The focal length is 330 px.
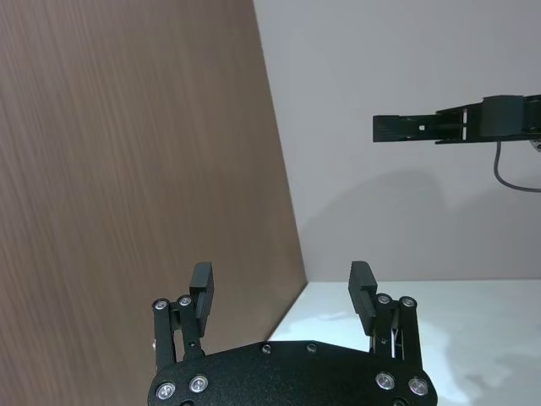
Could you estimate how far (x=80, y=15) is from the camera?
340 millimetres

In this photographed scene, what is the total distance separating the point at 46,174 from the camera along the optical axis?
11.64 inches

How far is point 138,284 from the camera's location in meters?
0.38

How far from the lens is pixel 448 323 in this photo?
571 mm

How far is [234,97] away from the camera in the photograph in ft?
2.01

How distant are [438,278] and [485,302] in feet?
0.40

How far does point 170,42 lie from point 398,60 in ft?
1.44

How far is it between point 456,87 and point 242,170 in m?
0.43

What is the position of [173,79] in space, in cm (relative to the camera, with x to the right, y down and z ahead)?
(-13.4, -17.4, 46.2)

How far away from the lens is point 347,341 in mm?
578

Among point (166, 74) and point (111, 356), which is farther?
point (166, 74)

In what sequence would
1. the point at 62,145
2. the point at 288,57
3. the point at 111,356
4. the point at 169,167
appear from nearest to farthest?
the point at 62,145
the point at 111,356
the point at 169,167
the point at 288,57

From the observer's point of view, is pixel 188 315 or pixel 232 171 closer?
pixel 188 315

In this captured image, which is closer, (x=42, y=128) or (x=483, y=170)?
(x=42, y=128)

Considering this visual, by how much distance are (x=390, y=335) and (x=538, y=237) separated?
68.5cm

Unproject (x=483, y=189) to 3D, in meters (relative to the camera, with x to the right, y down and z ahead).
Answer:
(0.427, -0.032, 0.657)

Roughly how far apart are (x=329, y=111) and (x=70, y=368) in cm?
63.5

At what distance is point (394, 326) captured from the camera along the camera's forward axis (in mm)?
152

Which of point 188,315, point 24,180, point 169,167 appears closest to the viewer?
point 188,315

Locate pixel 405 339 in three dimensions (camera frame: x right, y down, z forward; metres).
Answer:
(0.059, 0.059, 0.144)

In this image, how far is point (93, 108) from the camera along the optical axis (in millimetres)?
345

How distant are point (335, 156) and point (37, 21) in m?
0.58

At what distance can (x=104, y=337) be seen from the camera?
0.33 meters
